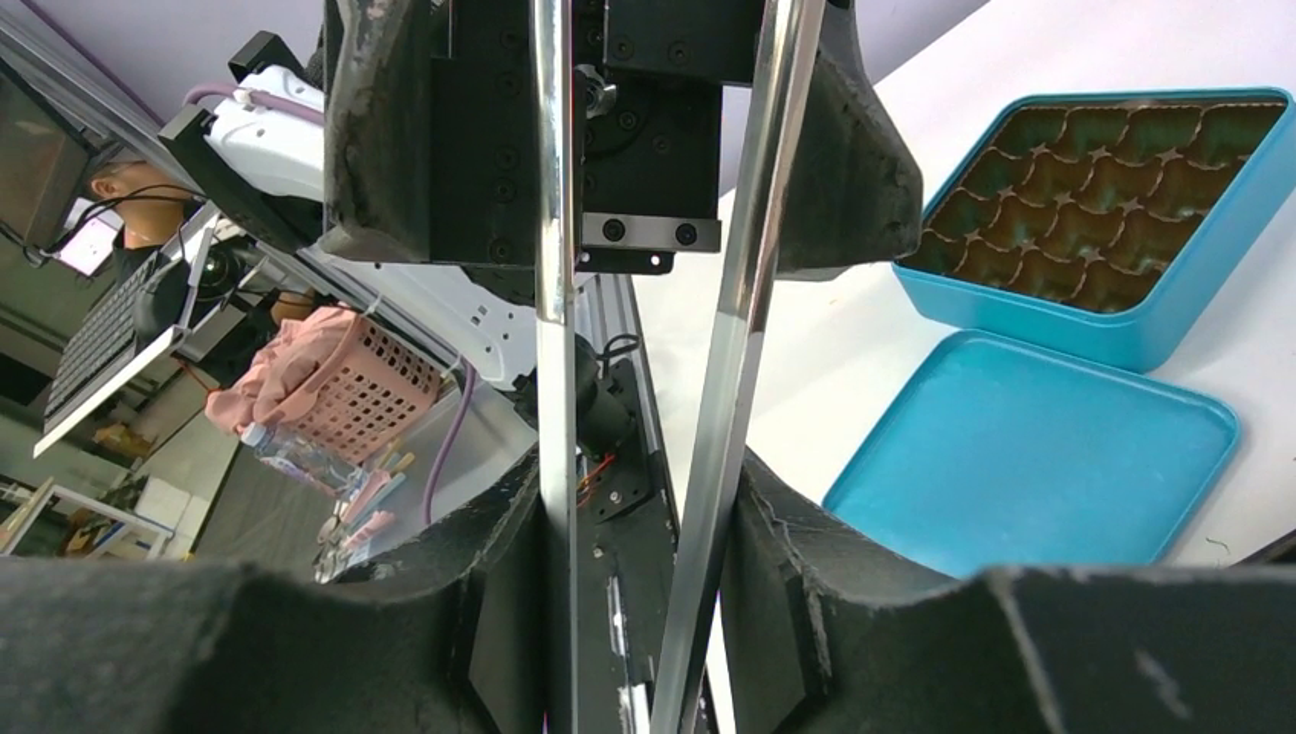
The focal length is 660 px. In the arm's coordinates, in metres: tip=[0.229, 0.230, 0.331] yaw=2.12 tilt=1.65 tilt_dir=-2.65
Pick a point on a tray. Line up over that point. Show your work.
Tray: at (1036, 459)
Spot straight below the gripper: below the picture
Error right in the picture: about 0.074 m
Error up in the picture: about 0.155 m
Picture right, in the arm's axes = (cos(yaw), sin(yaw)) = (cos(2.12), sin(2.12)) = (-0.522, 0.853)
Picture up, in the arm's axes = (-sin(yaw), cos(yaw)) = (-0.853, -0.522)
Move = error right * picture right + error up * picture up = 0.074 * (-0.522, 0.853) + 0.155 * (-0.853, -0.522) = (-0.171, -0.018) m
Goal = tip + move = (0.229, 0.230) + (-0.171, -0.018) = (0.058, 0.212) m
Distance to move = sqrt((-0.171)^2 + (-0.018)^2) = 0.172 m
Lined up already (within 0.02 m)? 0.172 >= 0.02, so no
